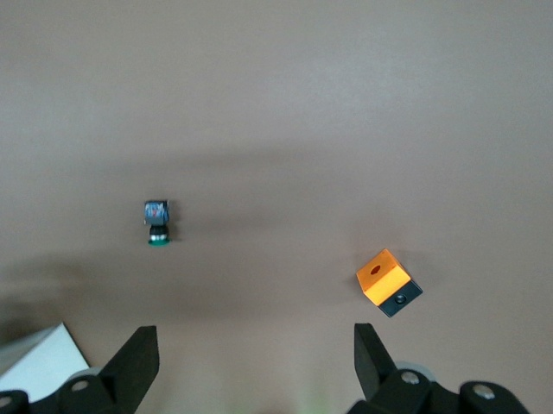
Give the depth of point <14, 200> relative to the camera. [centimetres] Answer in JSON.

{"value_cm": 61}

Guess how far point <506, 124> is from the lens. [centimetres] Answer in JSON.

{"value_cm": 53}

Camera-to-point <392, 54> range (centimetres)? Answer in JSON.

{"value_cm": 51}

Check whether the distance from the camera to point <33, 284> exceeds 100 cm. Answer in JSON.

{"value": false}

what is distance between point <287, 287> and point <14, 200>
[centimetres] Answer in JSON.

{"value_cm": 53}

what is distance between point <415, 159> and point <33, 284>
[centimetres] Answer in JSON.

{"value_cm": 75}

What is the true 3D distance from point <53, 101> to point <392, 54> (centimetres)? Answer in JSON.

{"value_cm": 56}

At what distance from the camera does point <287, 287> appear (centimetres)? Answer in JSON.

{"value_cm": 63}

